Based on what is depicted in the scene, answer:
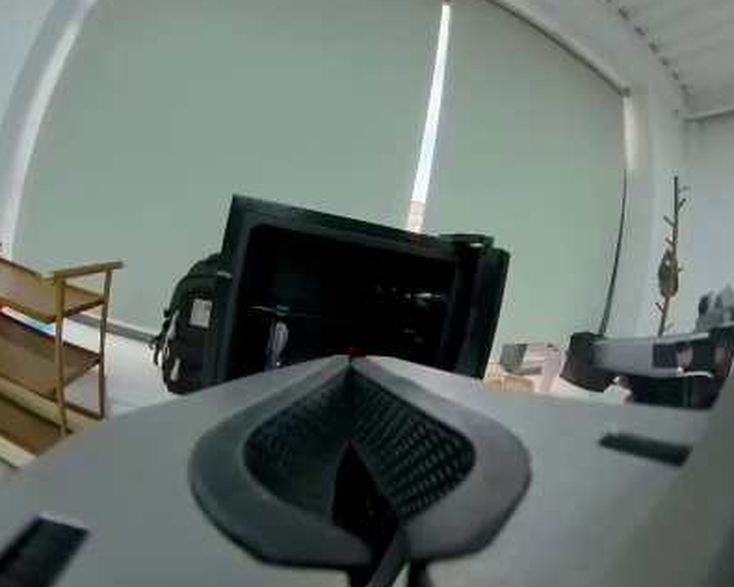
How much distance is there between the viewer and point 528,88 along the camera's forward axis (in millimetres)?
1255

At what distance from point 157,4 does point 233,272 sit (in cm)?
147.3

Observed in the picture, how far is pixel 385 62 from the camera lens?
3.338 feet

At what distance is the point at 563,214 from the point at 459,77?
3.471ft

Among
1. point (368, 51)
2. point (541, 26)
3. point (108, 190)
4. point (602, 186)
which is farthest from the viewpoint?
point (602, 186)

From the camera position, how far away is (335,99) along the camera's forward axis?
100.2 centimetres

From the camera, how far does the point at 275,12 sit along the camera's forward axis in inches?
31.96

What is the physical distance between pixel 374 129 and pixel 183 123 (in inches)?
32.34

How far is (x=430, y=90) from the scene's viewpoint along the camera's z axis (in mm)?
1111

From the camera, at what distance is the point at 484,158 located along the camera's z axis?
1272 mm

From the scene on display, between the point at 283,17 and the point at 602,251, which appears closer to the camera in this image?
the point at 283,17

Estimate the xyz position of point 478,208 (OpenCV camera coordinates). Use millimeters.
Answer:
(571, -408, 1326)

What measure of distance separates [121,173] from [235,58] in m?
0.685

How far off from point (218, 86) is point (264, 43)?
28.8 cm

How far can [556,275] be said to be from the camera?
1.609 meters

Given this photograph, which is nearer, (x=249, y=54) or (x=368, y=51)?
(x=249, y=54)

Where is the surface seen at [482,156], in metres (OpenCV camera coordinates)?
(0.604, -0.673, 1.266)

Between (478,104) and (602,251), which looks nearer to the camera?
(478,104)

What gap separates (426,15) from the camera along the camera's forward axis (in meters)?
1.002

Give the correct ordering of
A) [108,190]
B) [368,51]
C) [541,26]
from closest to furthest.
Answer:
1. [108,190]
2. [368,51]
3. [541,26]

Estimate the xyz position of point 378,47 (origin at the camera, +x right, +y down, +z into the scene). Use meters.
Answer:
(0.069, -1.134, 0.987)

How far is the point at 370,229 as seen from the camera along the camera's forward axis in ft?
1.274

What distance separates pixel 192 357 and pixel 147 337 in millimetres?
487
